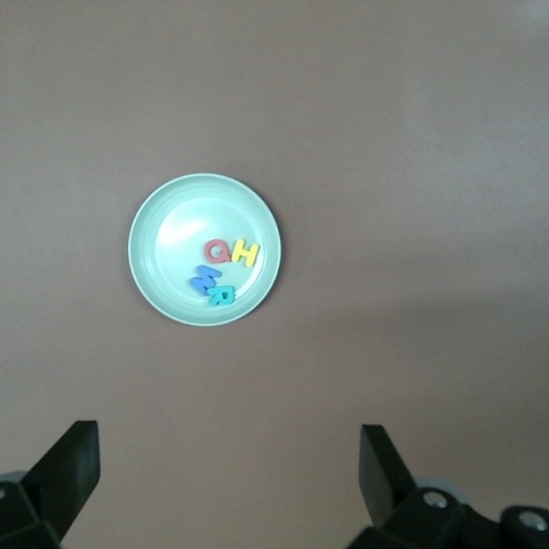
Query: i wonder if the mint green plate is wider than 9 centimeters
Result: yes
